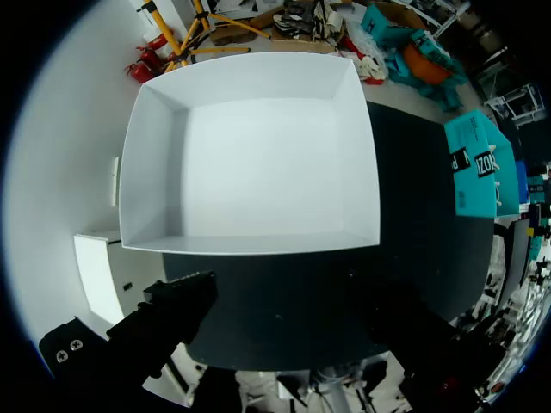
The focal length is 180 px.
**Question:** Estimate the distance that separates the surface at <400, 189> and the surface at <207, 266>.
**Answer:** 45.3 centimeters

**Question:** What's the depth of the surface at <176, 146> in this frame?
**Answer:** 33.8 centimeters

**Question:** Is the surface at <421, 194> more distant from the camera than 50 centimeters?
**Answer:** no

